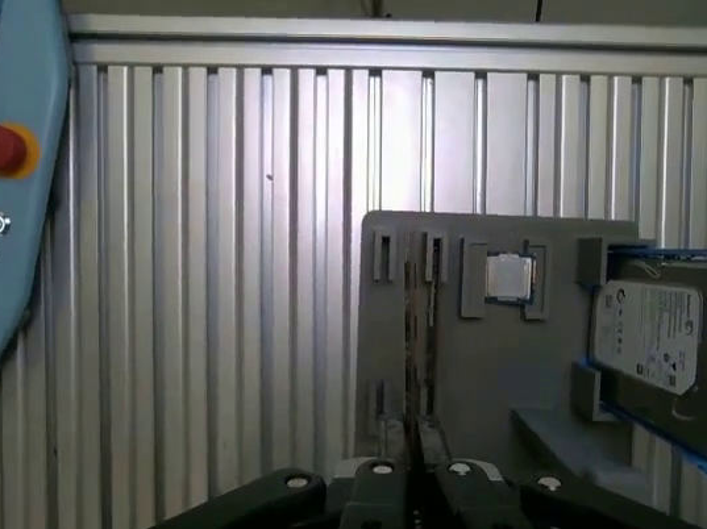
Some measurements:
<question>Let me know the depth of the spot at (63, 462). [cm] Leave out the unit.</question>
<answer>38.8</answer>
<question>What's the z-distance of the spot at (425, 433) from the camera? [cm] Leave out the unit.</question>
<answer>14.3</answer>
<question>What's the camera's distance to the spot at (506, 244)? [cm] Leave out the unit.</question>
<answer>37.0</answer>
